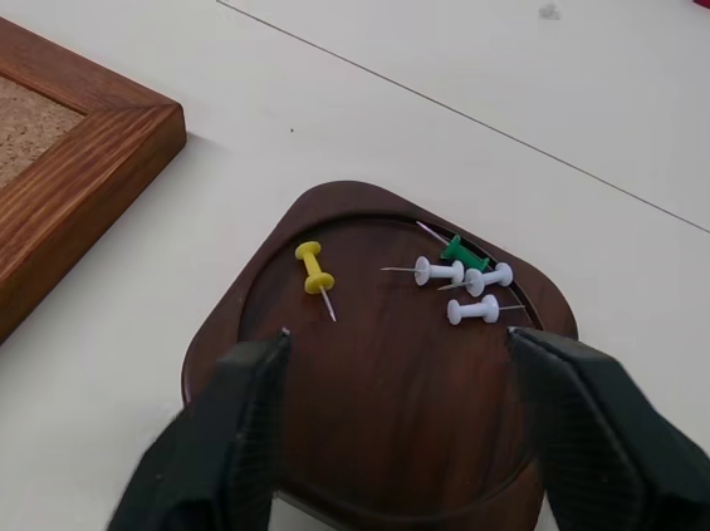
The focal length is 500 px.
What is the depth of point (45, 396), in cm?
13.4
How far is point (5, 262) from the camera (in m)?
0.132
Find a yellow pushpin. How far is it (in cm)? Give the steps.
Pixel: (319, 281)
Opposite edges: (303, 244), (334, 321)
Span in the image = sqrt((334 - 303)^2 + (321 - 244)^2) = 83 px
True span: about 2.7 cm
Depth = focal length * true span / span in the image = 500 * 2.7 / 83 = 16.3 cm
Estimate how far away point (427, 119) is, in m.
0.215
